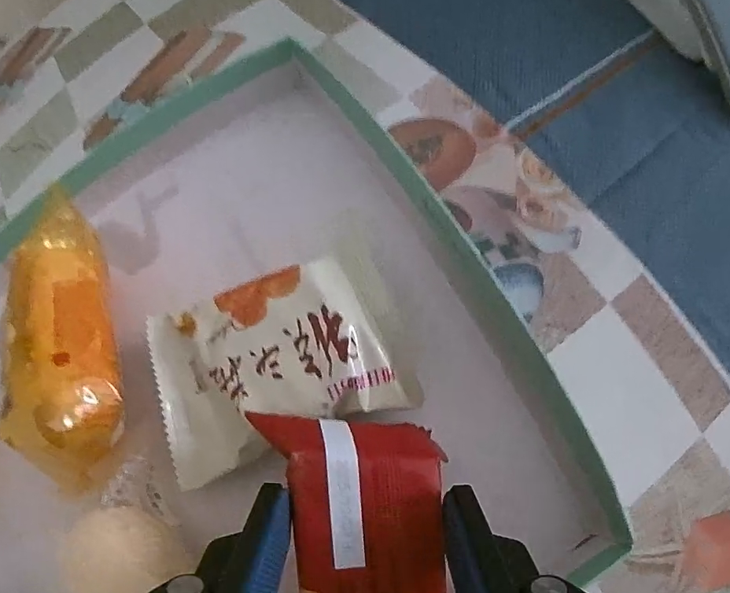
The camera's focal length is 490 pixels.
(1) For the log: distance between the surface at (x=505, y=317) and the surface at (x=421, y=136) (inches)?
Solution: 3.7 inches
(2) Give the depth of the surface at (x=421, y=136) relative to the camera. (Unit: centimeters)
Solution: 19.6 centimeters
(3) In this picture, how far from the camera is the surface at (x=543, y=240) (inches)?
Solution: 6.8 inches
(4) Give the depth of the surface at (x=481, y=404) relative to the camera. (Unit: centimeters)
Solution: 15.3 centimeters
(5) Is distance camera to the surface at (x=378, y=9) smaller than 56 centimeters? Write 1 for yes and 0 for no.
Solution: 1
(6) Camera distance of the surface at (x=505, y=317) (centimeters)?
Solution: 14.2 centimeters
